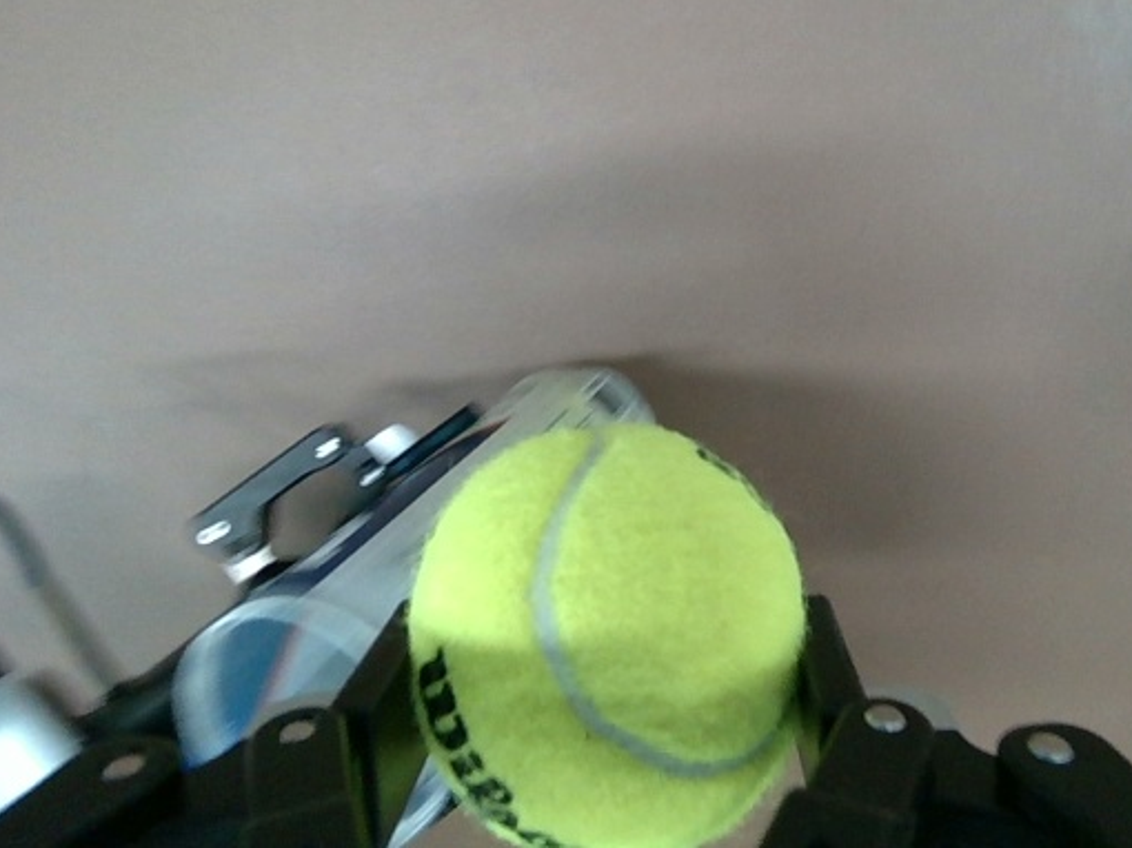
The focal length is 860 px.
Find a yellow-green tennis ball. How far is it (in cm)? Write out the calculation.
Position in the image: (609, 598)
Endpoints: (411, 636), (802, 636)
Span in the image = 802 - 411 = 391 px
Real span ~ 5.8 cm
Depth = focal length * real span / span in the image = 860 * 5.8 / 391 = 12.8 cm
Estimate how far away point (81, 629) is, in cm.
56.1
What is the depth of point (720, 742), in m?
0.12
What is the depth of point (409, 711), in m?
0.13
